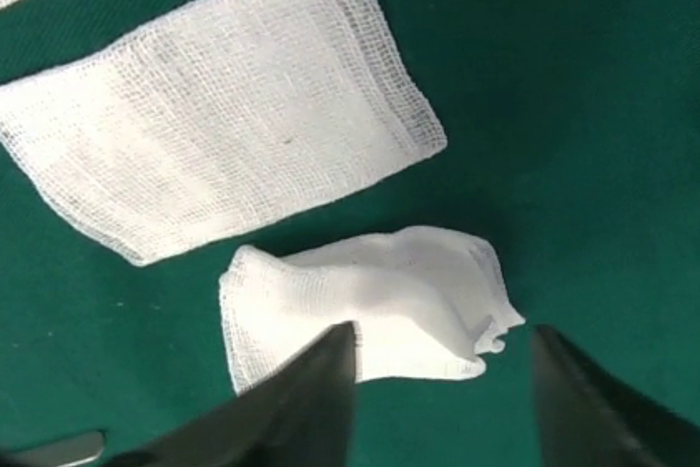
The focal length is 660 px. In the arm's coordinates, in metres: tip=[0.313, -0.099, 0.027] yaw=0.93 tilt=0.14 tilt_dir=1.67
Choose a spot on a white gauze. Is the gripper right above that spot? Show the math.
White gauze: at (260, 102)
Going straight down, the gripper lands at: (441, 326)
Gap right in the image ≈ -0.032 m
Gap up in the image ≈ 0.055 m
Image right, in the arm's axes = (cos(yaw), sin(yaw)) = (cos(0.93), sin(0.93)) = (0.598, 0.802)
Image up, in the arm's axes = (-sin(yaw), cos(yaw)) = (-0.802, 0.598)
Move = gap right · image right + gap up · image up = -0.032 · (0.598, 0.802) + 0.055 · (-0.802, 0.598) = (-0.063, 0.007) m
Goal = tip + move = (0.313, -0.099) + (-0.063, 0.007) = (0.250, -0.092) m
Length of the move = √((-0.063)² + 0.007²) = 0.063 m
Lined up (within 0.02 m)? 0.063 ≥ 0.02, so no
